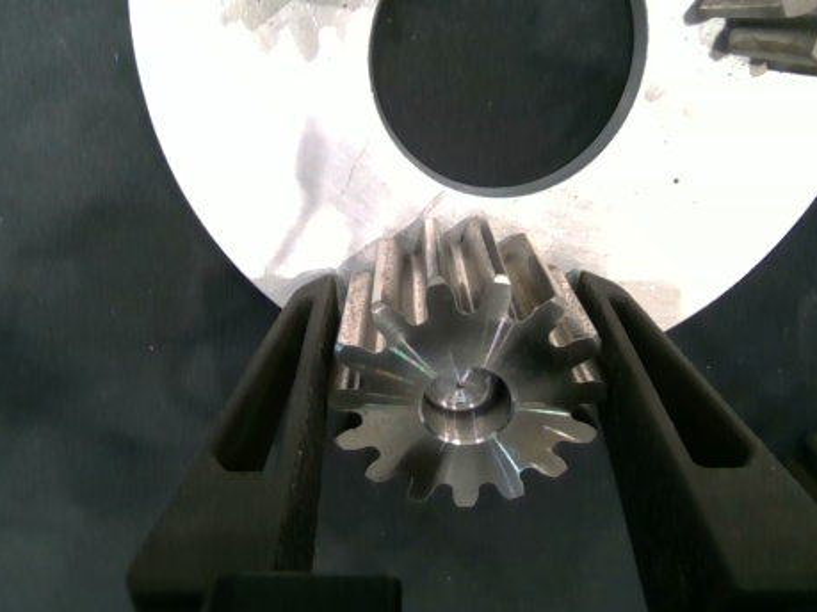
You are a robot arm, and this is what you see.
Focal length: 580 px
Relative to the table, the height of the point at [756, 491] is 68 mm.
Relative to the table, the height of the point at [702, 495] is 68 mm.
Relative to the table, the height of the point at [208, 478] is 67 mm.
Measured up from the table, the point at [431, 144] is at 0 mm.
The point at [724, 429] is 56 mm above the table.
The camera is 123 mm above the table.
